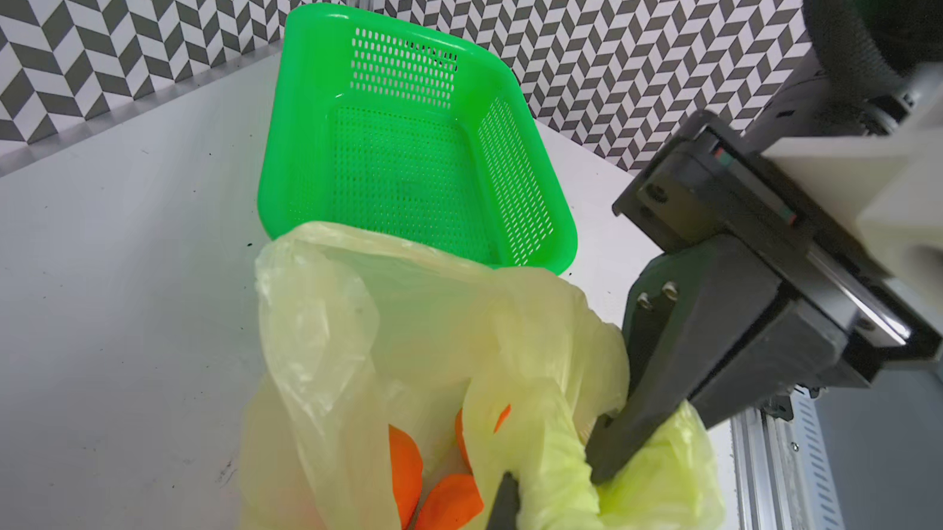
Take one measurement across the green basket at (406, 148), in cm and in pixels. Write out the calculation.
Actual span ~ 26.2 cm
Edge pixels: (272, 116), (546, 153)
Apparent span = sqrt((546 - 272)**2 + (153 - 116)**2) = 276 px
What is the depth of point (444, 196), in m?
0.481
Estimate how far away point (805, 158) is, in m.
0.102
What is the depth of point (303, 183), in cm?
35.6
